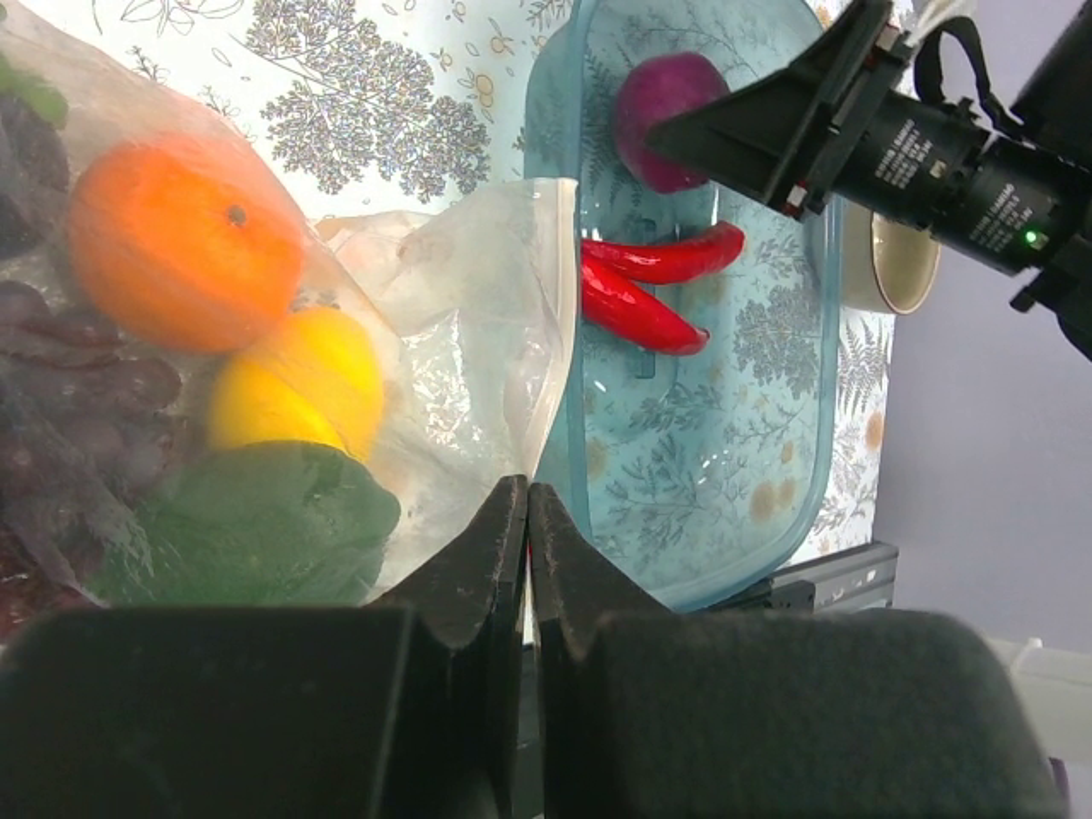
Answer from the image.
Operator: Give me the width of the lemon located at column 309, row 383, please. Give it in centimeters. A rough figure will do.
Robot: Close to 6 cm.
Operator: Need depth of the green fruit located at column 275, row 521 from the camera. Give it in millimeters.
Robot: I'd estimate 226 mm.
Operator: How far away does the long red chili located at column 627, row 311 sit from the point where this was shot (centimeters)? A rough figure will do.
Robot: It's about 39 cm away.
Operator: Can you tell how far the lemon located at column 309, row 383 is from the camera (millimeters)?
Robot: 255 mm, roughly.
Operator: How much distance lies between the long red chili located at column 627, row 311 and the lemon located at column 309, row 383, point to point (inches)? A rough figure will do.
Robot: Approximately 8 in.
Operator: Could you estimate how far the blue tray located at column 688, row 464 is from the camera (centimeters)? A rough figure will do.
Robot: I'd estimate 51 cm.
